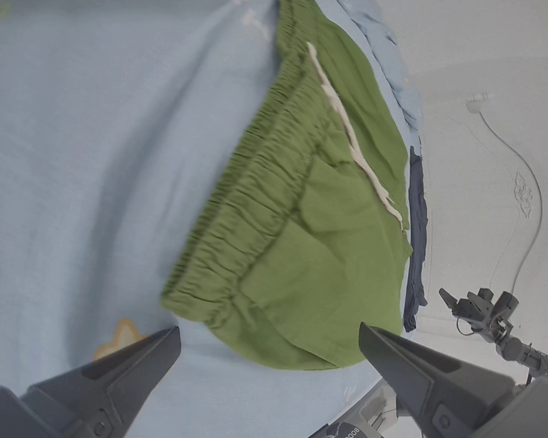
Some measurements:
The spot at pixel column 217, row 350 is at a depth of 9.6 centimetres.
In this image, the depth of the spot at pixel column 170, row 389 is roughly 7.3 centimetres.
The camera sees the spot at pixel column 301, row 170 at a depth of 10.5 centimetres.
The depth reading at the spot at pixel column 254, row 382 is 11.1 centimetres.
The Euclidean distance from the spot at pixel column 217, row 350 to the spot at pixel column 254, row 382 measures 4.7 centimetres.
